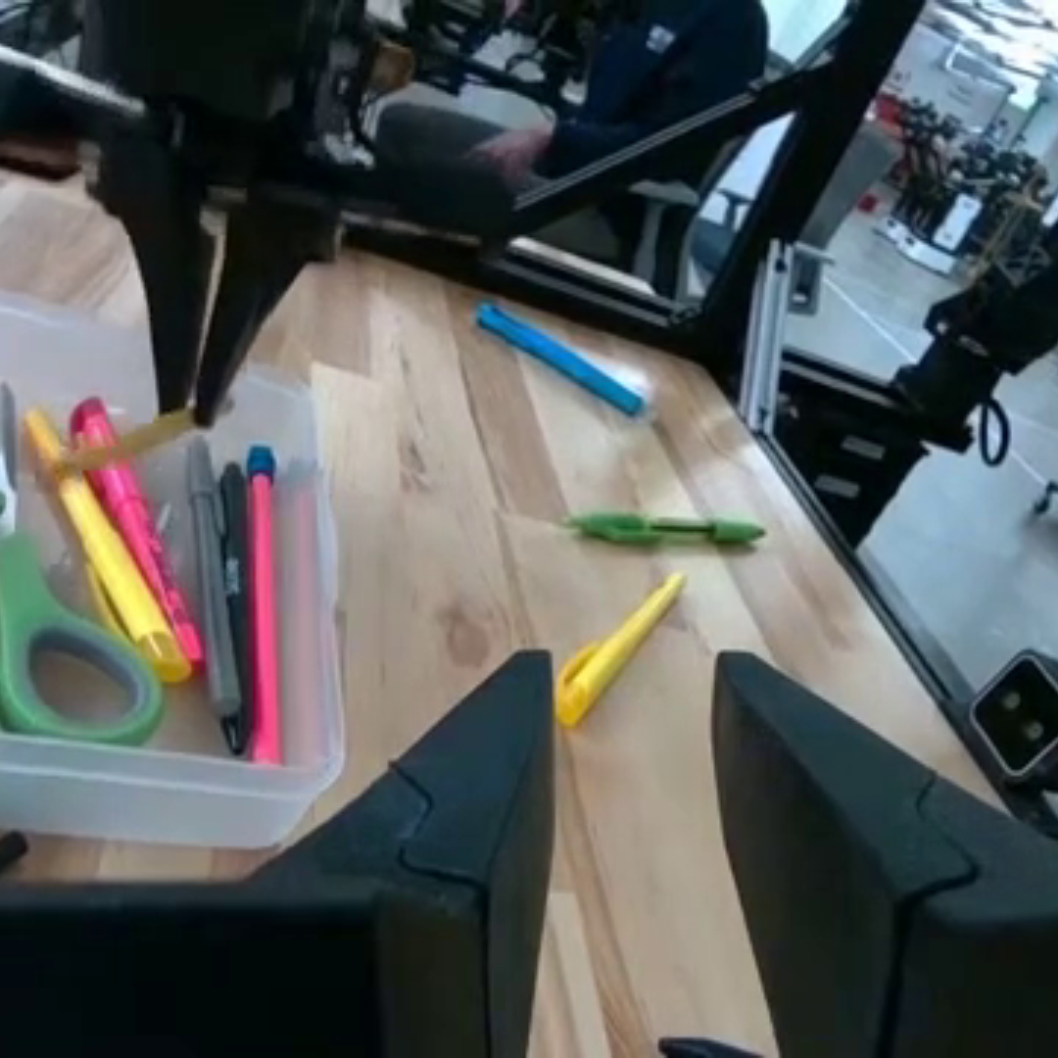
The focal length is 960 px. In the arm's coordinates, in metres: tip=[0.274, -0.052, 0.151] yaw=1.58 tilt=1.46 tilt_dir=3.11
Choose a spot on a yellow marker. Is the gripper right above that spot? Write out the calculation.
Yellow marker: at (113, 562)
Where the gripper would land: below the image
Gap right in the image ≈ -0.113 m
Gap up in the image ≈ 0.173 m
Image right, in the arm's axes = (cos(yaw), sin(yaw)) = (cos(1.58), sin(1.58)) = (-0.009, 1.000)
Image up, in the arm's axes = (-sin(yaw), cos(yaw)) = (-1.000, -0.009)
Move = gap right × image right + gap up × image up = -0.113 × (-0.009, 1.000) + 0.173 × (-1.000, -0.009) = (-0.172, -0.115) m
New position = tip + move = (0.274, -0.052) + (-0.172, -0.115) = (0.102, -0.167) m
Distance to move = √((-0.172)² + (-0.115)²) = 0.207 m
Lined up (within 0.02 m)? 0.207 ≥ 0.02, so no
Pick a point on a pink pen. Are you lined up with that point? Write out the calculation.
Pink pen: at (119, 483)
Where the gripper would land: below the image
Gap right in the image ≈ -0.129 m
Gap up in the image ≈ 0.214 m
Image right, in the arm's axes = (cos(yaw), sin(yaw)) = (cos(1.58), sin(1.58)) = (-0.009, 1.000)
Image up, in the arm's axes = (-sin(yaw), cos(yaw)) = (-1.000, -0.009)
Move = gap right × image right + gap up × image up = -0.129 × (-0.009, 1.000) + 0.214 × (-1.000, -0.009) = (-0.213, -0.131) m
New position = tip + move = (0.274, -0.052) + (-0.213, -0.131) = (0.061, -0.183) m
Distance to move = √((-0.213)² + (-0.131)²) = 0.250 m
Lined up (within 0.02 m)? 0.250 ≥ 0.02, so no
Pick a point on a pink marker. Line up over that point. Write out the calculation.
Pink marker: at (263, 468)
Where the gripper would land: below the image
Gap right in the image ≈ -0.092 m
Gap up in the image ≈ 0.263 m
Image right, in the arm's axes = (cos(yaw), sin(yaw)) = (cos(1.58), sin(1.58)) = (-0.009, 1.000)
Image up, in the arm's axes = (-sin(yaw), cos(yaw)) = (-1.000, -0.009)
Move = gap right × image right + gap up × image up = -0.092 × (-0.009, 1.000) + 0.263 × (-1.000, -0.009) = (-0.262, -0.094) m
New position = tip + move = (0.274, -0.052) + (-0.262, -0.094) = (0.012, -0.146) m
Distance to move = √((-0.262)² + (-0.094)²) = 0.278 m
Lined up to begin with (within 0.02 m)? 0.278 ≥ 0.02, so no
